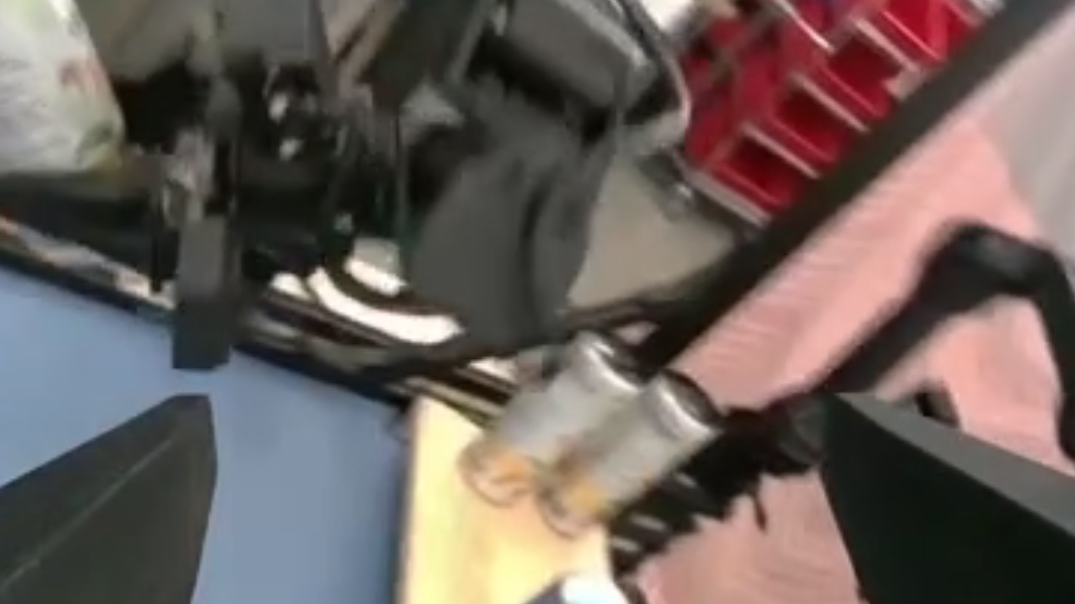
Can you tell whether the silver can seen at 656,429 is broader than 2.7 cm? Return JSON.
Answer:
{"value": true}
